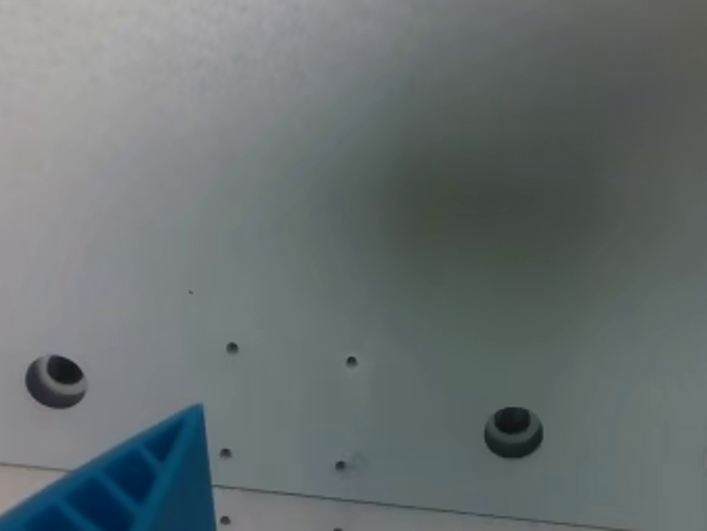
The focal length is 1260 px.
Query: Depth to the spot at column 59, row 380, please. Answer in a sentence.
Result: The distance from the camera to the spot at column 59, row 380 is 31 cm.
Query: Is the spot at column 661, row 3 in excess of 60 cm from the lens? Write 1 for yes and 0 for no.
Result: 0
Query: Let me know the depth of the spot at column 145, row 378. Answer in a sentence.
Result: Looking through the camera, the spot at column 145, row 378 is about 31 cm away.
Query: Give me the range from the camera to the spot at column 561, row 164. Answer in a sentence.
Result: Judging by eye, the spot at column 561, row 164 is 28 cm from the camera.
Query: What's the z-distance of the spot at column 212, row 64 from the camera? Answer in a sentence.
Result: Judging by eye, the spot at column 212, row 64 is 28 cm from the camera.
